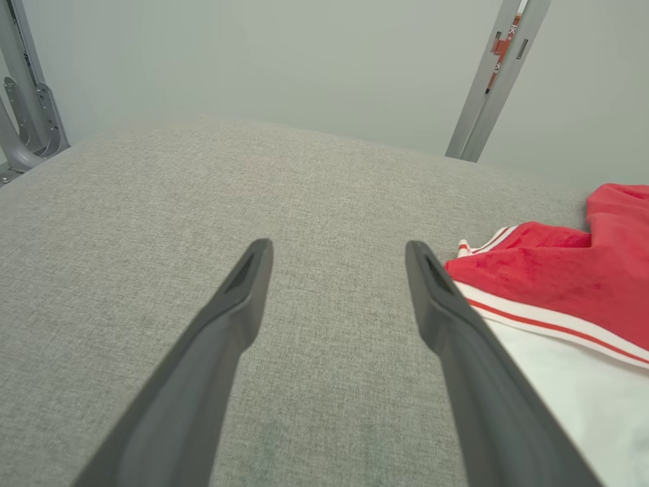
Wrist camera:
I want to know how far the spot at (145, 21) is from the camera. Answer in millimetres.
Roughly 642 millimetres from the viewpoint.
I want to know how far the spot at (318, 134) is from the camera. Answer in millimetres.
Roughly 427 millimetres from the viewpoint.
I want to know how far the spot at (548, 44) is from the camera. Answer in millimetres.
Roughly 571 millimetres from the viewpoint.
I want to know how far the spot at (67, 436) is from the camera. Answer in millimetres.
Roughly 147 millimetres from the viewpoint.
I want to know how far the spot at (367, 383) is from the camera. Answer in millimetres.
Roughly 179 millimetres from the viewpoint.
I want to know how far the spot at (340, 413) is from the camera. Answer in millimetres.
Roughly 168 millimetres from the viewpoint.
